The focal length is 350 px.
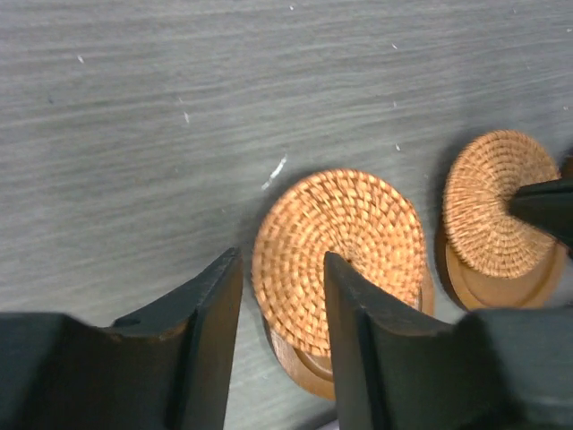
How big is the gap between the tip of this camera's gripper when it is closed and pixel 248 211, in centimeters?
5.5

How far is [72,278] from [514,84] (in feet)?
1.00

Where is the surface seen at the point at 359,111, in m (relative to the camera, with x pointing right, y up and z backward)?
(0.044, 0.064, -0.214)

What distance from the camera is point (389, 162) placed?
22.1 centimetres

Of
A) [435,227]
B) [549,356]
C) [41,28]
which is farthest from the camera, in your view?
[435,227]

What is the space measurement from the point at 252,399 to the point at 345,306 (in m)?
0.14

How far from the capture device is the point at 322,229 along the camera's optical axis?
192 millimetres

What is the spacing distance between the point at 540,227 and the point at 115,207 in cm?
24.5

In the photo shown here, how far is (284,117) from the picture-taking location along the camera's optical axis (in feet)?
0.66

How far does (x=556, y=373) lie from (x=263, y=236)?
15.6 centimetres

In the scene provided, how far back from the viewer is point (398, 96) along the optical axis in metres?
0.22

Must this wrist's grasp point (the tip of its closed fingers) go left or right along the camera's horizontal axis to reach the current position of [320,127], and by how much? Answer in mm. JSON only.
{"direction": "right", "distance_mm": 22}

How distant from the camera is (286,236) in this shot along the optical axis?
0.610 ft

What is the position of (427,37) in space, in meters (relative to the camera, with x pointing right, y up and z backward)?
(0.091, 0.116, -0.226)

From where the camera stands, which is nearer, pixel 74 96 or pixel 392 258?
pixel 74 96

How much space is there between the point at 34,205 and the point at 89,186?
26 mm

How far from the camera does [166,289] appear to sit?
7.32 inches

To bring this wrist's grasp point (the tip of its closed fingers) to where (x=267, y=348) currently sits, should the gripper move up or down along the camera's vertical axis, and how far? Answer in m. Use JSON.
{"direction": "down", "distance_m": 0.060}

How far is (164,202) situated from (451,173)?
172 mm

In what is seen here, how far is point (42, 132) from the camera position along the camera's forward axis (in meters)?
0.17

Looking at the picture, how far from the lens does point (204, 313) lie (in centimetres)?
8.1

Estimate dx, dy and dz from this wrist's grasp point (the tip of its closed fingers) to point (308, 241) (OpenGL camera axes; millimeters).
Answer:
(14, 4, -40)

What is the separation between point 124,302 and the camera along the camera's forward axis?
0.591 ft

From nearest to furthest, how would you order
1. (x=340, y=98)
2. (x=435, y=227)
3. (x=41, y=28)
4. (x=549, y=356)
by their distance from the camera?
1. (x=549, y=356)
2. (x=41, y=28)
3. (x=340, y=98)
4. (x=435, y=227)

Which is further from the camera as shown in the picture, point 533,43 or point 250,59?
point 533,43

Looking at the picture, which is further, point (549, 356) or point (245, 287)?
point (245, 287)

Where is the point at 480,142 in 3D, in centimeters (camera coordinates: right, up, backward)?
(12.3, 4.7, -22.1)
